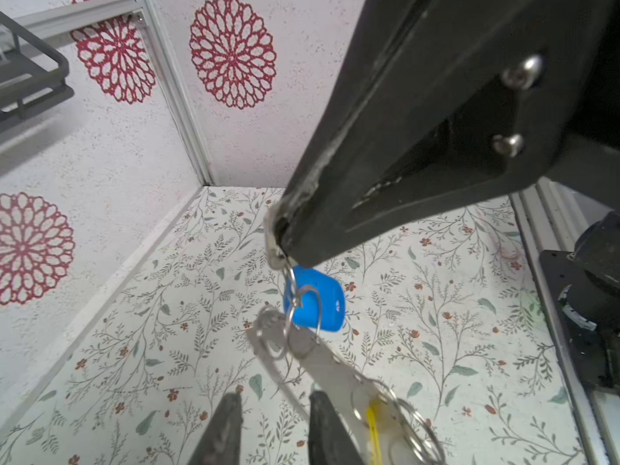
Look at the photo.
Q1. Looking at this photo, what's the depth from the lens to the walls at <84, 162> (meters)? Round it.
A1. 0.52 m.

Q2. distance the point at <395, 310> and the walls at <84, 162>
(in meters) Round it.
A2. 0.61 m.

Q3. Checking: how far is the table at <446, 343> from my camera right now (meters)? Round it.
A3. 0.42 m.

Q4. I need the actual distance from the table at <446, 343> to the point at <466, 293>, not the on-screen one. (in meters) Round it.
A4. 0.09 m.

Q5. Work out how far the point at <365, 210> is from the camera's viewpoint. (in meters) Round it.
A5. 0.09 m.

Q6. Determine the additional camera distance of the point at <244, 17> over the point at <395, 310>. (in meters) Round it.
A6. 0.12 m.

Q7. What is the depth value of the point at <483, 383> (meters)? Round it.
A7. 0.38 m.

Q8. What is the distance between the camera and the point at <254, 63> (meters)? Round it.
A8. 0.63 m.

